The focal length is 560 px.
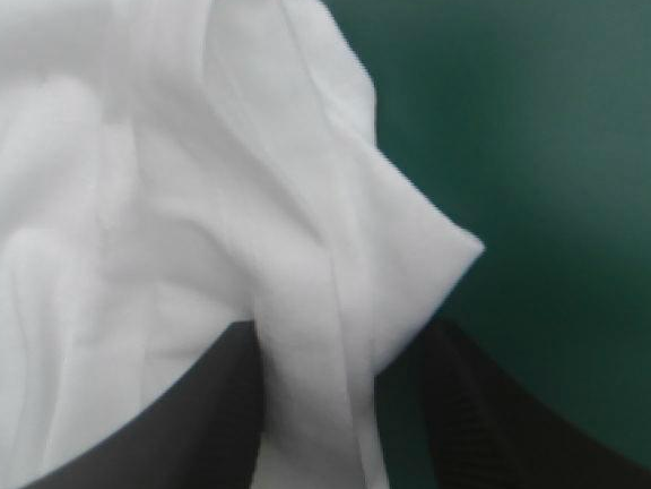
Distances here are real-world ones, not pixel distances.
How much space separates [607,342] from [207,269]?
86 millimetres

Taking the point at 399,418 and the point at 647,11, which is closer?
the point at 647,11

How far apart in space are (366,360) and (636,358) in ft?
0.187

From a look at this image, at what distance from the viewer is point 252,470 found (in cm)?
11.3

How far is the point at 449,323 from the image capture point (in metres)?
0.117

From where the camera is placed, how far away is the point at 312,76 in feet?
0.352

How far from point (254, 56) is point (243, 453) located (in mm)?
74

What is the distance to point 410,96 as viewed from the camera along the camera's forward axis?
110 mm

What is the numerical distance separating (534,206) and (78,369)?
0.108 m

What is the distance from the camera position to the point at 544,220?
11.3 centimetres

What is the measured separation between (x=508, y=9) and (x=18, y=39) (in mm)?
98

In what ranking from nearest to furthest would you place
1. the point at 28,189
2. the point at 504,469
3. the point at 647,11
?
1. the point at 504,469
2. the point at 647,11
3. the point at 28,189

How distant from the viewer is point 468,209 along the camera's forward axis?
11.5 cm

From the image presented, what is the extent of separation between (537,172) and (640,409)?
57mm

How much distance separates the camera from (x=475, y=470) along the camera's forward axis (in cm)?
8.6

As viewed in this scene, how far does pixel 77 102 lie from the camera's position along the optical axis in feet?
0.390

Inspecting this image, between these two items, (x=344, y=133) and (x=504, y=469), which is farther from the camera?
(x=344, y=133)

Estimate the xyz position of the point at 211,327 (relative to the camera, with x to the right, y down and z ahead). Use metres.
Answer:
(-0.025, 0.018, 0.126)

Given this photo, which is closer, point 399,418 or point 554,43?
point 554,43

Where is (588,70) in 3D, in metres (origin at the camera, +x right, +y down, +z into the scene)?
(0.049, -0.032, 0.103)

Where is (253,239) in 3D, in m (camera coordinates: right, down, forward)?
(-0.014, -0.001, 0.112)

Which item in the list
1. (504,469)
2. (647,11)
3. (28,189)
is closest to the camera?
(504,469)

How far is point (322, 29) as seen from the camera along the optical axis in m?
0.107
